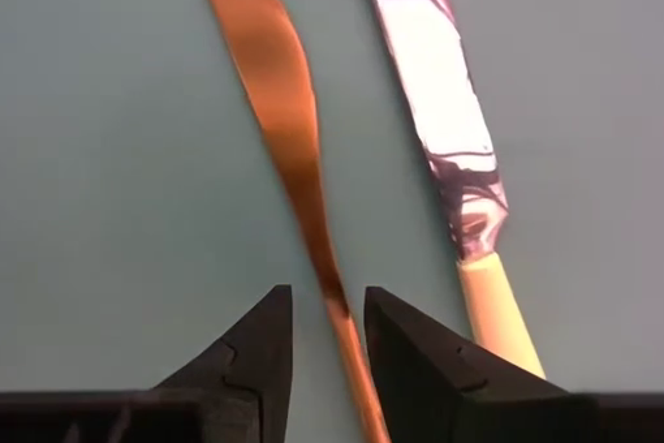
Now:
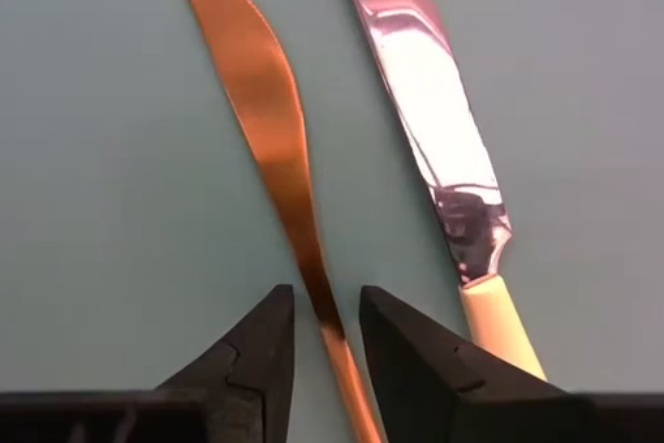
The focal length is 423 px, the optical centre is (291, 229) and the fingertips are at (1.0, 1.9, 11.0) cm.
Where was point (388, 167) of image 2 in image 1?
[394, 148]
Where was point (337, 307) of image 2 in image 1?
[343, 287]
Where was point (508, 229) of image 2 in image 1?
[504, 208]
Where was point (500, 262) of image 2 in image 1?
[497, 240]
